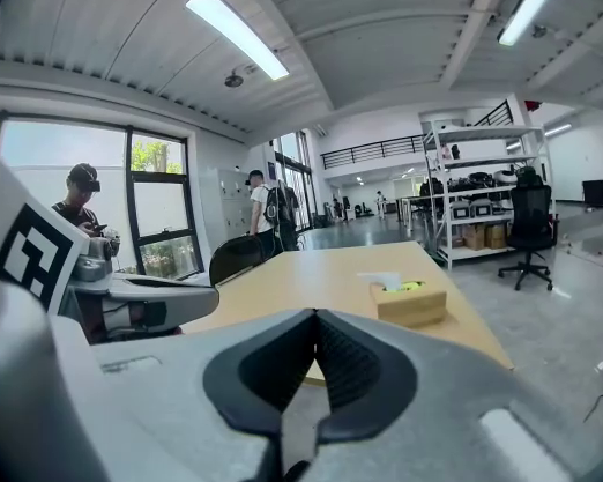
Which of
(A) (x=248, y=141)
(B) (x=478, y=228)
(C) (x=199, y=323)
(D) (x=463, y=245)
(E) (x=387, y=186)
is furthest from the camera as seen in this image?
(E) (x=387, y=186)

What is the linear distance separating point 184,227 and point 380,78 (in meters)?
3.494

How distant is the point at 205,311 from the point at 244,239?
0.888m

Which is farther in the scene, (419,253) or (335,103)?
(335,103)

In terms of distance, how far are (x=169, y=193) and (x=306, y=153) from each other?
3.627 m

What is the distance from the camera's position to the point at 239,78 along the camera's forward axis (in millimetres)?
1220

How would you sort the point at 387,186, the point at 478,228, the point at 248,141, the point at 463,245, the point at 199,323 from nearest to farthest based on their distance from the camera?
1. the point at 199,323
2. the point at 478,228
3. the point at 463,245
4. the point at 248,141
5. the point at 387,186

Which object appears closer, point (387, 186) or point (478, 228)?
point (478, 228)

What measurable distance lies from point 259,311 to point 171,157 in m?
2.695

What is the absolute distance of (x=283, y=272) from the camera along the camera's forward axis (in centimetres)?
91.6

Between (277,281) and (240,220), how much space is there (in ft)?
5.919

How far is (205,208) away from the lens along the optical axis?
7.336 ft

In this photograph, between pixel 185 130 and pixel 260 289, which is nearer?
pixel 260 289

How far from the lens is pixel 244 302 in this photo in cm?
64.3

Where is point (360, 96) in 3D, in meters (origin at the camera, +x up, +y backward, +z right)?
(2.218, -2.068, 0.882)

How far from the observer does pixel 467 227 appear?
69.91 inches

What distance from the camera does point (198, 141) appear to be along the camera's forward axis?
211.2 centimetres

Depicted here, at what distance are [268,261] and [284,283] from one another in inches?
16.95

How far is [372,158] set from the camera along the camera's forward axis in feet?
13.221

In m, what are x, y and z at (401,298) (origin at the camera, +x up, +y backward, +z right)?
(-0.123, -0.321, 0.202)

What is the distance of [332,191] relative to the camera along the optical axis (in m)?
4.889

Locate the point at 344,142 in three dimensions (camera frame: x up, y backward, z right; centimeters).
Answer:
(268.7, -423.6, 116.0)

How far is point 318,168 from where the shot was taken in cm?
453.6
